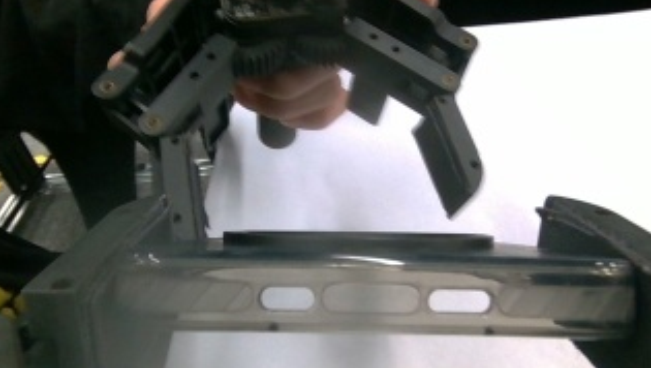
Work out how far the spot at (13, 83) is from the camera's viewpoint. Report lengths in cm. ~34.6 cm.
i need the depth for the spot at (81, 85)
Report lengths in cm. ~33.1 cm.
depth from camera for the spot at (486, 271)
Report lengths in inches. ~2.9 in.
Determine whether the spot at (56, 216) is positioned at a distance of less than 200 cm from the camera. Yes.
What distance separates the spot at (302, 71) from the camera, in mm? ~200 mm.
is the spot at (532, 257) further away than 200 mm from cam No.
